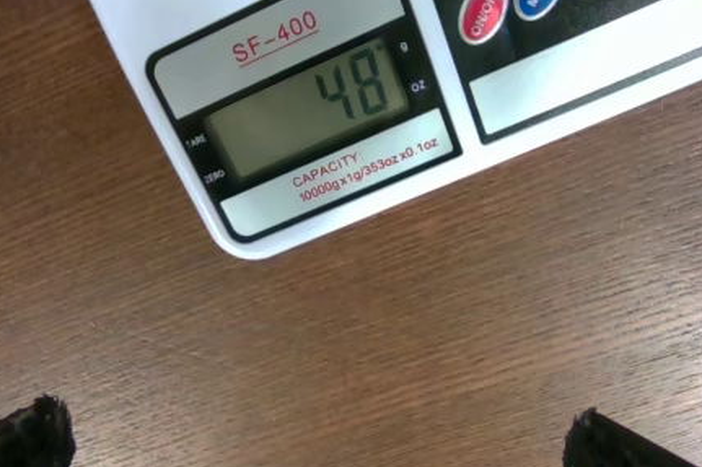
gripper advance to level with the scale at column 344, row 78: 7.2 cm.
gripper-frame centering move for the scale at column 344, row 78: 0.5 cm to the right; 5.2 cm up.
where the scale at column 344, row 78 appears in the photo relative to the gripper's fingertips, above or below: Above.
